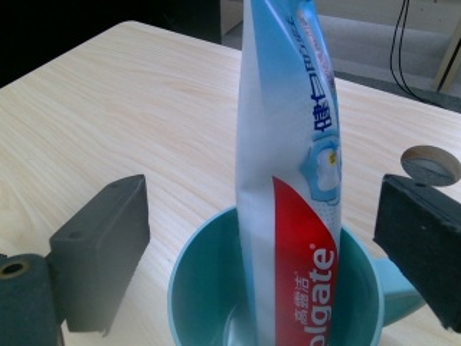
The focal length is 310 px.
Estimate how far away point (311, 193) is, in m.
0.123
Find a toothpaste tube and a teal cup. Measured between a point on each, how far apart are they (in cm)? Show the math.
Toothpaste tube: at (288, 147), depth ≈ 11.7 cm
Teal cup: at (378, 297), depth ≈ 12.1 cm
Offset in the image plane ≈ 6.8 cm
Depth offset = 12.1 − 11.7 = 0.4 cm
Distance = √(offset in the image plane² + depth offset²) = √(6.8² + 0.4²) = 6.8 cm
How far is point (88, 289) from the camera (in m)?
0.066
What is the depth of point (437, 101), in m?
1.321
